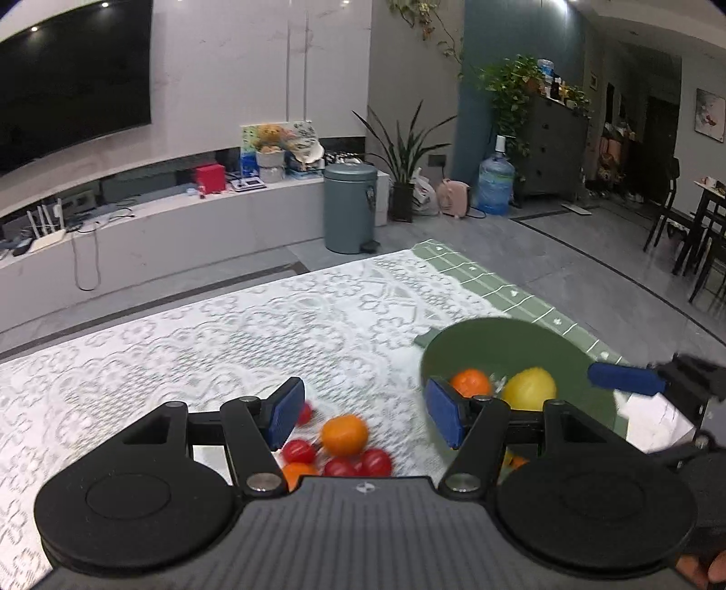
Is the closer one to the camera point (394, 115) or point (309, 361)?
point (309, 361)

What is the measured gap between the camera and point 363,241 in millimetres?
1629

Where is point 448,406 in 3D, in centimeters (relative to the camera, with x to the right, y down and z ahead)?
(3.0, 3.7, 11.6)

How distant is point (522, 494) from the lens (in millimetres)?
51

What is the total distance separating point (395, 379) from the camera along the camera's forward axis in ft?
1.261

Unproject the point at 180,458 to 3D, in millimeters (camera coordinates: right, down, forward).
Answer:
(-41, 34, 61)

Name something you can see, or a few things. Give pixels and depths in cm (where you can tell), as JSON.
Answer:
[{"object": "white lace tablecloth", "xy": [204, 345]}, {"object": "loose mandarin", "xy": [344, 435], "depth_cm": 28.1}]

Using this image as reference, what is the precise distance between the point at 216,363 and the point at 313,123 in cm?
167.3

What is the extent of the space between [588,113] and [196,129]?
3485mm

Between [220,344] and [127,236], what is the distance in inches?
46.90

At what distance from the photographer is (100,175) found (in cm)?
117.3

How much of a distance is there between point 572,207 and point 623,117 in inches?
117.93

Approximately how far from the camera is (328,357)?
1.352 ft

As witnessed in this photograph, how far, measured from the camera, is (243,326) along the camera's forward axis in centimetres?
45.7

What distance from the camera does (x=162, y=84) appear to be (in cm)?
112.5

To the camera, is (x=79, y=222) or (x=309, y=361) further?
(x=79, y=222)

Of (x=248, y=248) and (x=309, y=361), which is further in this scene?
(x=248, y=248)

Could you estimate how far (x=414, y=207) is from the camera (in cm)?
206.5
